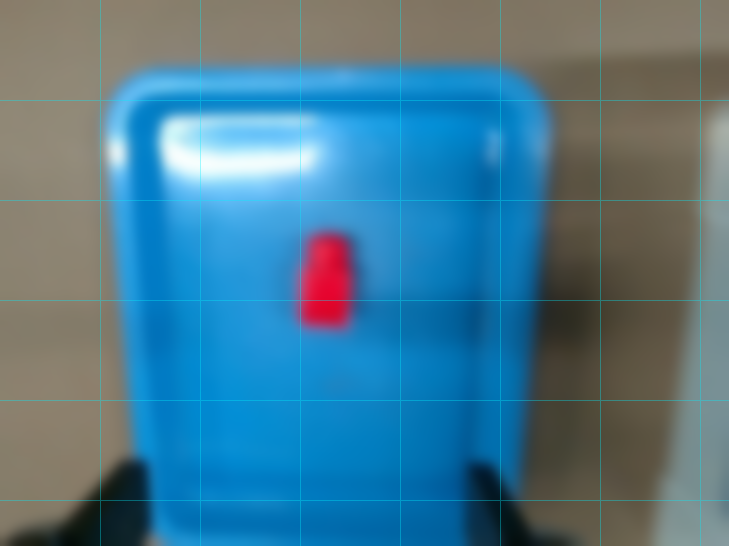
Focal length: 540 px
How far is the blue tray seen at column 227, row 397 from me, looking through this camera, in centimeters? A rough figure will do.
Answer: Approximately 38 cm.
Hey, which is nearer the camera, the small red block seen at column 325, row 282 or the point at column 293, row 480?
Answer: The small red block seen at column 325, row 282.
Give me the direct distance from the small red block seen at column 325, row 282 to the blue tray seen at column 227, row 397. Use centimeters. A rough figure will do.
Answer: Approximately 12 cm.
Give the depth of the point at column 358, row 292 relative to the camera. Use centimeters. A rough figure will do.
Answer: Approximately 37 cm.
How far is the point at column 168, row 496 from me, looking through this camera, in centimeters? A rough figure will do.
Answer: Approximately 38 cm.
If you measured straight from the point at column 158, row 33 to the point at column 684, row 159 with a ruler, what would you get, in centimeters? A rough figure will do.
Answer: Approximately 34 cm.
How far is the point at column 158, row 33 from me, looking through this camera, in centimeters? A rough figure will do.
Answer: Approximately 33 cm.
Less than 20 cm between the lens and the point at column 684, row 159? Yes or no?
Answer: No.
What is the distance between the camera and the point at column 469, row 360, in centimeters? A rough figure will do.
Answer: Approximately 37 cm.
